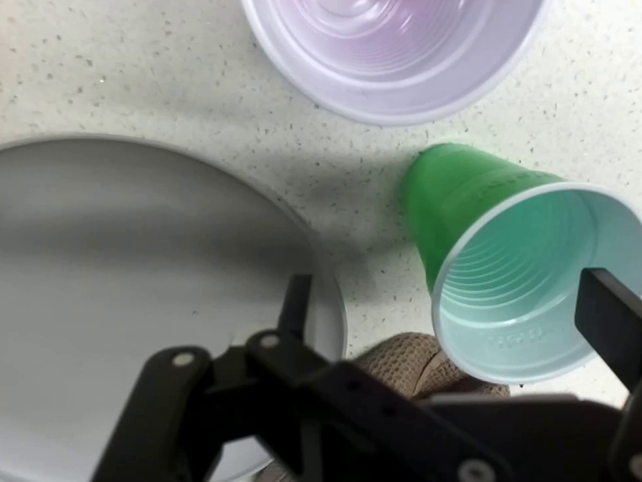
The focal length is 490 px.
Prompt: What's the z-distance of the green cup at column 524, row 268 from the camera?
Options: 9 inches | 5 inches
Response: 9 inches

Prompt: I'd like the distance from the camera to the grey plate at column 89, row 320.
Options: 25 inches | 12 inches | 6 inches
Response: 12 inches

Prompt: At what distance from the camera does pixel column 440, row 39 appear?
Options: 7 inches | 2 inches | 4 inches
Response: 7 inches

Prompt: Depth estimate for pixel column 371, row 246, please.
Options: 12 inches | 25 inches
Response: 12 inches

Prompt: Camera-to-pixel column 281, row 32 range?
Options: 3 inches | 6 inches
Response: 6 inches

